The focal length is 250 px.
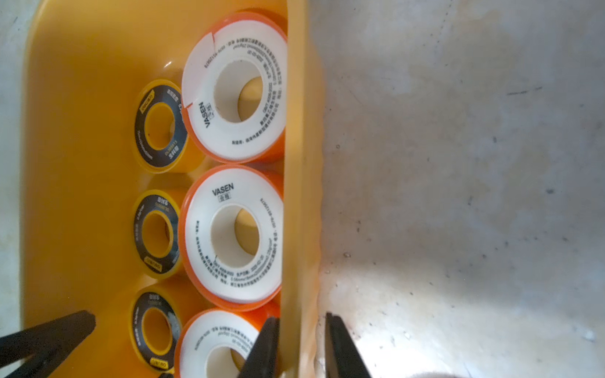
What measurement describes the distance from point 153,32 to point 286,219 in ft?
0.485

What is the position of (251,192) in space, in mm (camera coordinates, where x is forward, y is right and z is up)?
(125, -26, -2)

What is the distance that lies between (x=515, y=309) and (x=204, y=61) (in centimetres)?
18.8

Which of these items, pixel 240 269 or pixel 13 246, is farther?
pixel 13 246

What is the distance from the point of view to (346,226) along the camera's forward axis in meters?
0.136

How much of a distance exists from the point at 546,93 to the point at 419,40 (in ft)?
0.188

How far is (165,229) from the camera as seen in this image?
16.6 centimetres

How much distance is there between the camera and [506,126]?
0.113 m

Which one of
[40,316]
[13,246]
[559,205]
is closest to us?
[559,205]

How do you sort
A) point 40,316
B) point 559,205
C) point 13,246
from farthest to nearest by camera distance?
point 13,246 → point 40,316 → point 559,205

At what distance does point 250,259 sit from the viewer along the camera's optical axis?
139 mm

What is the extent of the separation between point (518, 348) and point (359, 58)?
147mm

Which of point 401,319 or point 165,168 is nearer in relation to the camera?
point 401,319

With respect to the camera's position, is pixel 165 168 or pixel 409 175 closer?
pixel 409 175

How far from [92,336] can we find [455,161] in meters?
0.229

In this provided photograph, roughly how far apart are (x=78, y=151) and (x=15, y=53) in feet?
0.758

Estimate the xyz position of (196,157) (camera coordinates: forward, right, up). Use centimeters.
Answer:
(15.6, -6.8, 1.9)

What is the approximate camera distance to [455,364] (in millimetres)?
119

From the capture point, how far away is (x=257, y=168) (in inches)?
5.48

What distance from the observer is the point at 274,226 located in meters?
0.121

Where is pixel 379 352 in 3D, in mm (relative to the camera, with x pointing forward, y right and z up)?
(131, 40, -80)

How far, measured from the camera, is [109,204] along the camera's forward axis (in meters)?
0.159

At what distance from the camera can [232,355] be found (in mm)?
147
